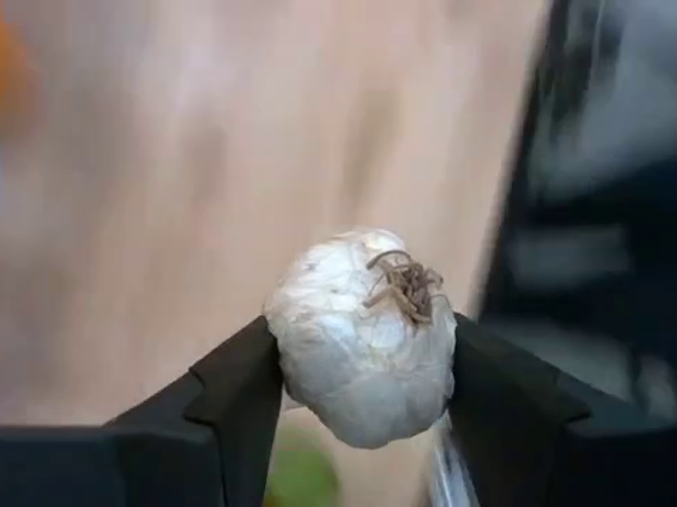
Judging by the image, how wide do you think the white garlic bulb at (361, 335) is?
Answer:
approximately 36 millimeters
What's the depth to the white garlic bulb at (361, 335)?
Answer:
approximately 85 millimeters
